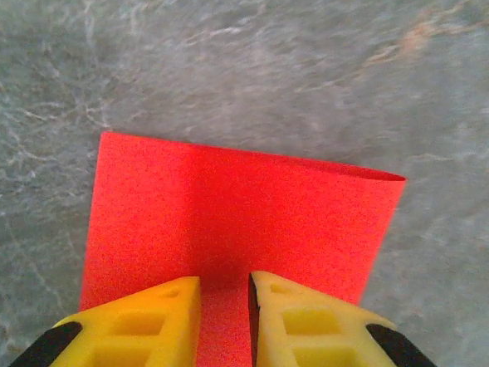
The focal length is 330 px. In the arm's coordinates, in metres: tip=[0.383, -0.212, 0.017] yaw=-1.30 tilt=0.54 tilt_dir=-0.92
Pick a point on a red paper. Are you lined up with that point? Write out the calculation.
Red paper: pixel (215, 213)
Going straight down, the gripper lands at: (222, 288)
Error right in the picture ≈ -0.003 m
Error up in the picture ≈ 0.024 m
Picture right, in the arm's axes = (cos(yaw), sin(yaw)) = (cos(-1.30), sin(-1.30)) = (0.267, -0.964)
Picture up, in the arm's axes = (-sin(yaw), cos(yaw)) = (0.964, 0.267)
Move = error right * picture right + error up * picture up = -0.003 * (0.267, -0.964) + 0.024 * (0.964, 0.267) = (0.022, 0.009) m
Goal = tip + move = (0.383, -0.212) + (0.022, 0.009) = (0.405, -0.203) m
Length of the move = sqrt(0.022^2 + 0.009^2) = 0.024 m
Lined up (within 0.02 m)? 0.024 >= 0.02, so no
